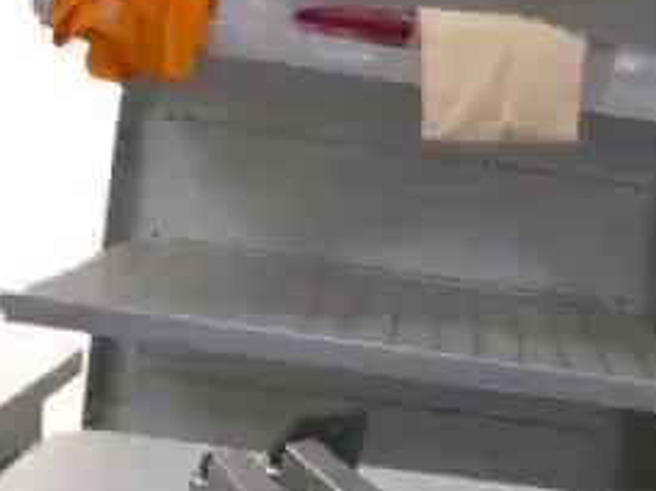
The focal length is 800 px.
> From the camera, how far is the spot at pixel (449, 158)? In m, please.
1.317m.
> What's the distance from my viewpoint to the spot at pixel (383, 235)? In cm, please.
135.2cm.
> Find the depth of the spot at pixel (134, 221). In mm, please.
1405mm.
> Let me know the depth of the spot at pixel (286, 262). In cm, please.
136.5cm.
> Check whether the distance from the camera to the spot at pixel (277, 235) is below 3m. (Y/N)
Y.
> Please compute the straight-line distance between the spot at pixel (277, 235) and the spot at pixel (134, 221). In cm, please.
23.5cm.
